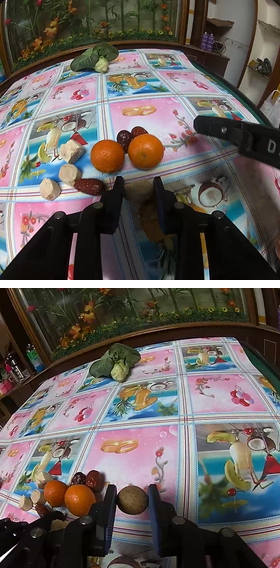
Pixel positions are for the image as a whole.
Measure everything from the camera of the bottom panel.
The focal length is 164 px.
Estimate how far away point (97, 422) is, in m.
0.270
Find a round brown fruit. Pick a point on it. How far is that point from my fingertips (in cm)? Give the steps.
Where the fingertips would meet: pixel (131, 494), depth ≈ 12.9 cm
Round brown fruit: pixel (132, 501), depth ≈ 10.4 cm
Ahead = object depth − fingertip depth = 10.4 − 12.9 = -2.5 cm
Right of the fingertips ≈ 0.0 cm
Down from the fingertips ≈ -0.2 cm
Distance = √(ahead² + right² + down²) = √((-2.5)² + 0.0² + (-0.2)²) = 2.5 cm
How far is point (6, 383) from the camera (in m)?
1.371
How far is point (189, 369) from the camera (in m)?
0.311
